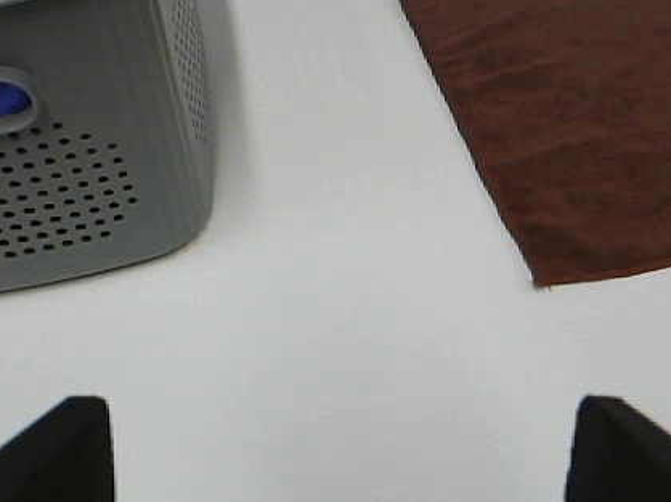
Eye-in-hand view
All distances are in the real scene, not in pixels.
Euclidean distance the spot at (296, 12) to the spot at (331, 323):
32 centimetres
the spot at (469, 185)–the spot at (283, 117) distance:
15 centimetres
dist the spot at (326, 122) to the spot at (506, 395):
25 centimetres
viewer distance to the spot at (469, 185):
51 centimetres
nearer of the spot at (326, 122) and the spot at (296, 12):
the spot at (326, 122)
